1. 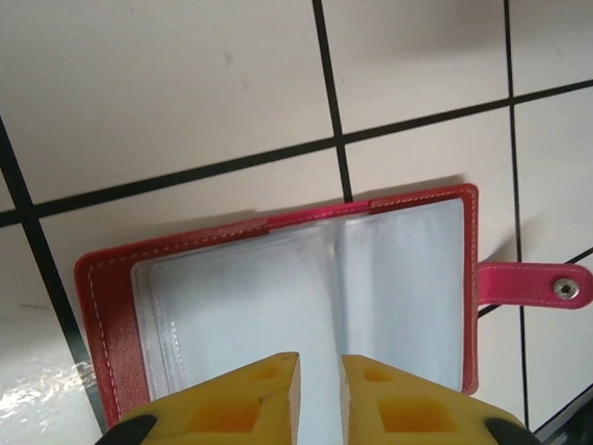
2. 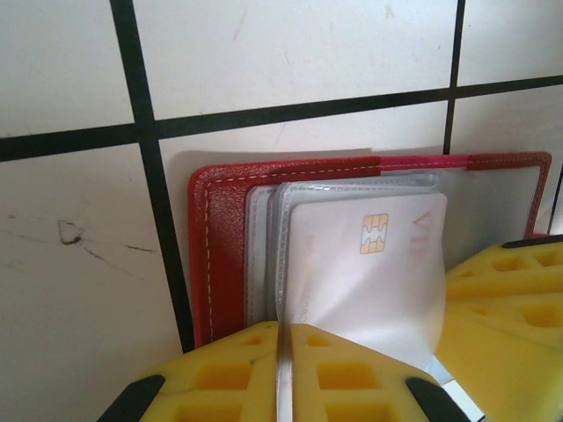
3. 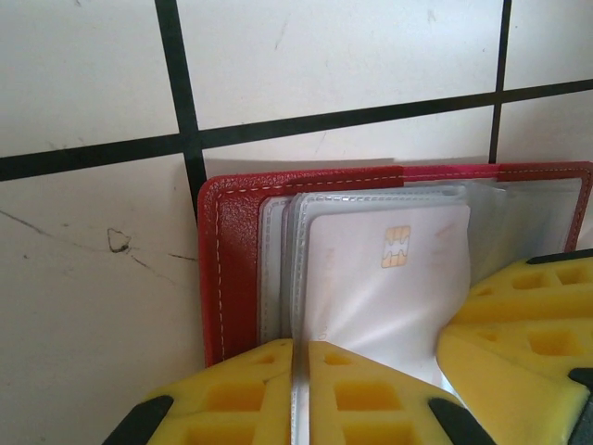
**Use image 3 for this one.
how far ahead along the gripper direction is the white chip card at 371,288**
1.2 centimetres

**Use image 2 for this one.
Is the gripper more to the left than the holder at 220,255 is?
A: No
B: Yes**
A

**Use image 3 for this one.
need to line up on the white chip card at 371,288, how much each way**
right: 1.9 centimetres / up: 1.3 centimetres

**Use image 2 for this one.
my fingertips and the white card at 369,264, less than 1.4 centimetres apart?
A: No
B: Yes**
A

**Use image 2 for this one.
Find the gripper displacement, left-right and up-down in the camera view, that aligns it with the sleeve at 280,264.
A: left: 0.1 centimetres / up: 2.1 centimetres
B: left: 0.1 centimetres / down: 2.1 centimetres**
A

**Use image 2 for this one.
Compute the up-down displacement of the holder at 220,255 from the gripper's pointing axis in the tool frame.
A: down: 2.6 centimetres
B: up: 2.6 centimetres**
B

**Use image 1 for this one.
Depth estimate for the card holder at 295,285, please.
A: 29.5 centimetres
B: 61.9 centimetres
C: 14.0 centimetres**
C

